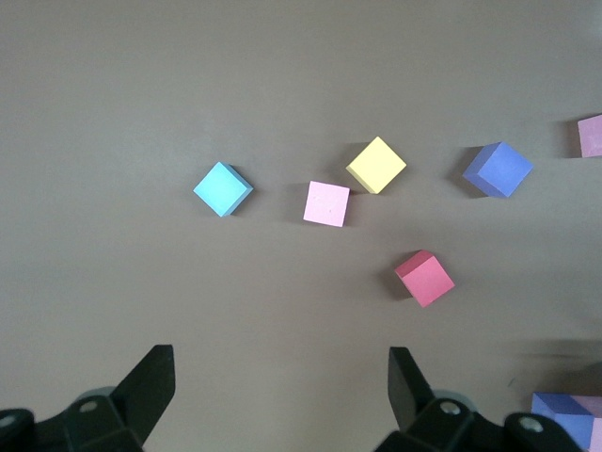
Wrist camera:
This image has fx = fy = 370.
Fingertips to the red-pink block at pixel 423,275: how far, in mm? 441 millimetres
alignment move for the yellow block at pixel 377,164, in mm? 119 millimetres to the right, then 126 millimetres up
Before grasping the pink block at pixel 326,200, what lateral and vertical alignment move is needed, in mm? 44 millimetres to the right, then 73 millimetres up
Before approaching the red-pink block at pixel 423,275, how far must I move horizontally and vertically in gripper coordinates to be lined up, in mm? 194 millimetres to the right, then 42 millimetres down
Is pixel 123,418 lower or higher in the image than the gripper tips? lower
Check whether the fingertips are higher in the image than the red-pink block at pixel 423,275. no
